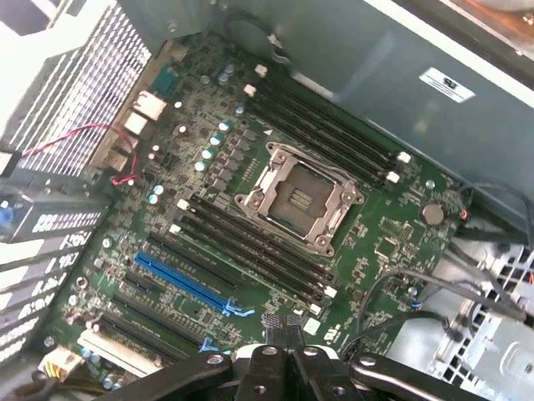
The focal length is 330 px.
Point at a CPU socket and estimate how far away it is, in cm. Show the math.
Pixel: (301, 198)
Opposite edges: (261, 175), (341, 221)
Size in the image = √((341 − 261)² + (221 − 175)²) = 92 px
Actual size ≈ 8.4 cm
Distance = focal length × actual size ÷ size in the image = 330 × 8.4 ÷ 92 = 30.1 cm
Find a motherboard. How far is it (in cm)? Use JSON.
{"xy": [269, 205], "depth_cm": 29.4}
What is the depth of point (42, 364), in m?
0.27
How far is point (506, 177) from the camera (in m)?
0.26
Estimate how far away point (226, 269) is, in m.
0.30
